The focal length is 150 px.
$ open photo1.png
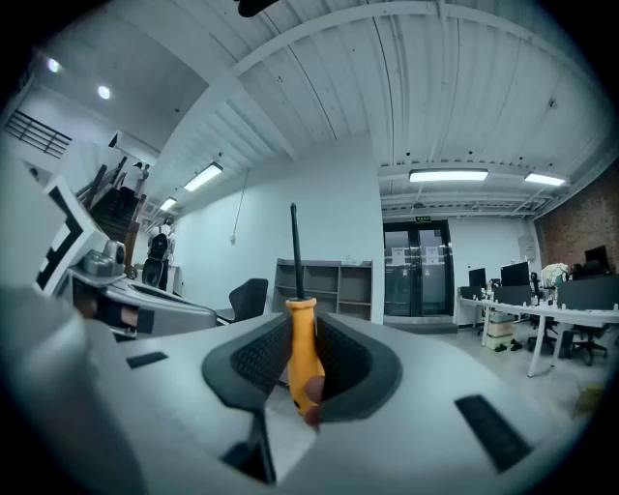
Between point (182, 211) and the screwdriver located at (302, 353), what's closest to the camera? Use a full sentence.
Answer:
Comparing point (182, 211) with the screwdriver located at (302, 353), the nearer to the camera is the screwdriver located at (302, 353).
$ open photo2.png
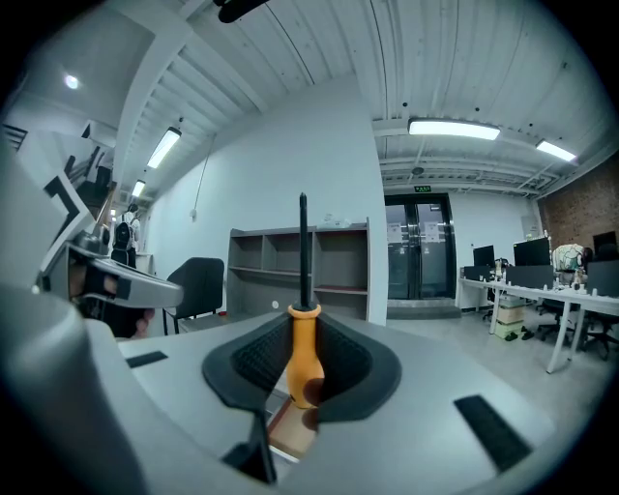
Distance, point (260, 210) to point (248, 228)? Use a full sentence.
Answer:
The direct distance between point (260, 210) and point (248, 228) works out to 0.17 meters.
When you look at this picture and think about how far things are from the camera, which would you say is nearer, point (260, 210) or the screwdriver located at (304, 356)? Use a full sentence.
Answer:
In the depth comparison of point (260, 210) and the screwdriver located at (304, 356), the closer one is the screwdriver located at (304, 356).
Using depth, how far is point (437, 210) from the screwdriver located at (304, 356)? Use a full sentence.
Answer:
As the crow flies, point (437, 210) to the screwdriver located at (304, 356) is 4.01 meters.
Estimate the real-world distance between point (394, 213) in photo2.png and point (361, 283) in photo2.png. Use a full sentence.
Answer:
Measured in 3D, the distance from point (394, 213) in photo2.png to point (361, 283) in photo2.png is 3.10 meters.
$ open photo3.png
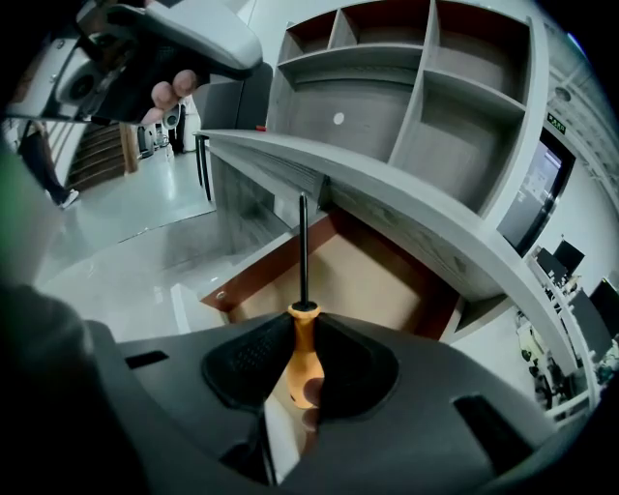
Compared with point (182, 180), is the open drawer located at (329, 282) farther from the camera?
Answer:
no
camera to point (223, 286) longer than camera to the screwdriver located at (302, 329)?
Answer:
yes
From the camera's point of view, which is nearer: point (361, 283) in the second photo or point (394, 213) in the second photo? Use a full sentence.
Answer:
Between point (361, 283) in the second photo and point (394, 213) in the second photo, the lens is nearest to point (361, 283) in the second photo.
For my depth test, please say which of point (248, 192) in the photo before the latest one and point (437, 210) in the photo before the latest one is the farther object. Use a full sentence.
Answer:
Of point (248, 192) in the photo before the latest one and point (437, 210) in the photo before the latest one, the camera is farther from point (437, 210) in the photo before the latest one.
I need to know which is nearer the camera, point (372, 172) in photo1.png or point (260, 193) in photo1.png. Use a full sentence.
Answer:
Between point (372, 172) in photo1.png and point (260, 193) in photo1.png, the one more in the foreground is point (372, 172) in photo1.png.
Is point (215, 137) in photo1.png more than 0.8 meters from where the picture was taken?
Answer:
yes
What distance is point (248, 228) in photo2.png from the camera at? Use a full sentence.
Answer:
Along the camera's viewing axis, point (248, 228) in photo2.png is 1.06 meters out.
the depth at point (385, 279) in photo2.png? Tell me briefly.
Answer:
The camera depth at point (385, 279) in photo2.png is 0.65 meters.
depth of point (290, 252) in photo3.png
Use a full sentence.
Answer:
From where the picture was taken, point (290, 252) in photo3.png is about 0.18 meters away.
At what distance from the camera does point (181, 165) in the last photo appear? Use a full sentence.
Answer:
The z-distance from the camera to point (181, 165) in the last photo is 1.47 meters.
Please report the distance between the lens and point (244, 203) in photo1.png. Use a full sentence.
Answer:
Point (244, 203) in photo1.png has a depth from the camera of 2.12 meters.
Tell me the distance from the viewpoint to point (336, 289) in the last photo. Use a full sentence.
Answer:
Relative to the camera, point (336, 289) in the last photo sits at a depth of 0.18 meters.
